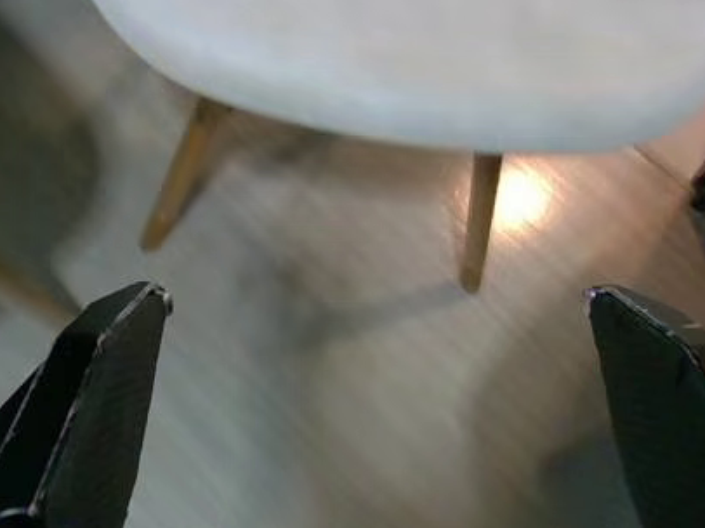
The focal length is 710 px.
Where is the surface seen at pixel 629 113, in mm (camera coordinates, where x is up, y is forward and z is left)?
(97, 455, -178)

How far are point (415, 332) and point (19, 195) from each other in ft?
1.630

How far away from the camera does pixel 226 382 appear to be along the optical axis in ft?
2.481

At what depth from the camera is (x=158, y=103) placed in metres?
0.866

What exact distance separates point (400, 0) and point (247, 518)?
0.512 meters

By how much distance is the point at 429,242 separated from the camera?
84.4 cm

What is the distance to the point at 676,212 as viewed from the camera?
0.908m

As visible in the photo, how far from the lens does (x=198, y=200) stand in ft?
2.702

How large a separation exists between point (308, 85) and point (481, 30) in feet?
0.402

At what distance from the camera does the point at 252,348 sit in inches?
30.30

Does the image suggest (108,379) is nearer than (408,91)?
Yes

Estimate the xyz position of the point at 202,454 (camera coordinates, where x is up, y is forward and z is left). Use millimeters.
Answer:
(-195, 738, 155)

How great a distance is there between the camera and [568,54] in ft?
1.517

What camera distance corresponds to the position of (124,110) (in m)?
0.865

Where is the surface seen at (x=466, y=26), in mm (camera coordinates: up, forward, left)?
(156, 461, -75)

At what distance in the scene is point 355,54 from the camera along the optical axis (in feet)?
1.424

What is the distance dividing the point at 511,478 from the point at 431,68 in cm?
52.1

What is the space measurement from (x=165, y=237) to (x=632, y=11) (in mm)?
545

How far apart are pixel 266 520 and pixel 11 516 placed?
0.687 metres

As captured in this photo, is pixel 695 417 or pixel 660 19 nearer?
pixel 695 417

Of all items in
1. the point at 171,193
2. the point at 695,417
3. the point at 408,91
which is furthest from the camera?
the point at 171,193

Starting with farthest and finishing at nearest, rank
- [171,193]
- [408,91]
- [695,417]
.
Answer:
[171,193] > [408,91] > [695,417]

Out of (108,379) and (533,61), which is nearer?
(108,379)
